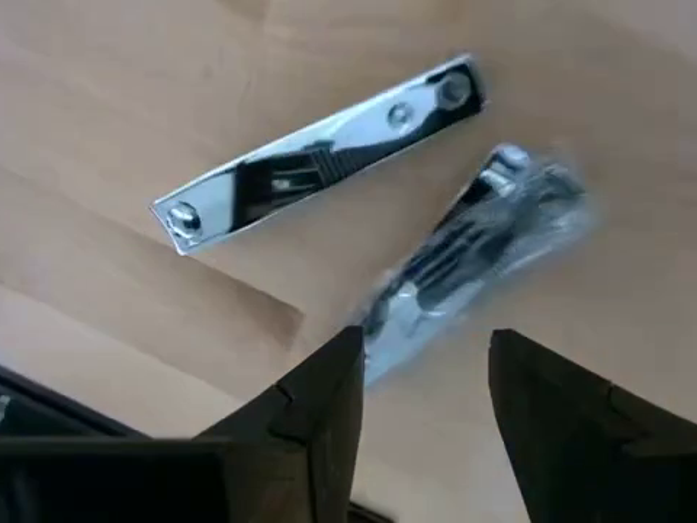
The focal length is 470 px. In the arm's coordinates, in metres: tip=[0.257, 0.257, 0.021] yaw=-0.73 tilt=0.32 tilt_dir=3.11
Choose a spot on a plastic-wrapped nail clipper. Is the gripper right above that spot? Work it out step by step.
Plastic-wrapped nail clipper: pixel (471, 253)
Where the gripper would land: (430, 318)
Error right in the image: about 0.008 m
Error up in the image: about 0.019 m
Image right, in the arm's axes = (cos(yaw), sin(yaw)) = (cos(-0.73), sin(-0.73)) = (0.745, -0.667)
Image up, in the arm's axes = (-sin(yaw), cos(yaw)) = (0.667, 0.745)
Move = error right * image right + error up * image up = 0.008 * (0.745, -0.667) + 0.019 * (0.667, 0.745) = (0.019, 0.009) m
Target = tip + move = (0.257, 0.257) + (0.019, 0.009) = (0.276, 0.266) m
Length of the move = sqrt(0.019^2 + 0.009^2) = 0.021 m
Lined up (within 0.02 m)? 0.021 >= 0.02, so no
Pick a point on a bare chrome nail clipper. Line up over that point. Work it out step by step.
Bare chrome nail clipper: pixel (321, 151)
Where the gripper would land: (430, 318)
Error right in the image: about -0.026 m
Error up in the image: about 0.041 m
Image right, in the arm's axes = (cos(yaw), sin(yaw)) = (cos(-0.73), sin(-0.73)) = (0.745, -0.667)
Image up, in the arm's axes = (-sin(yaw), cos(yaw)) = (0.667, 0.745)
Move = error right * image right + error up * image up = -0.026 * (0.745, -0.667) + 0.041 * (0.667, 0.745) = (0.008, 0.048) m
Target = tip + move = (0.257, 0.257) + (0.008, 0.048) = (0.265, 0.305) m
Length of the move = sqrt(0.008^2 + 0.048^2) = 0.049 m
Lined up before the move (within 0.02 m)? 0.049 >= 0.02, so no
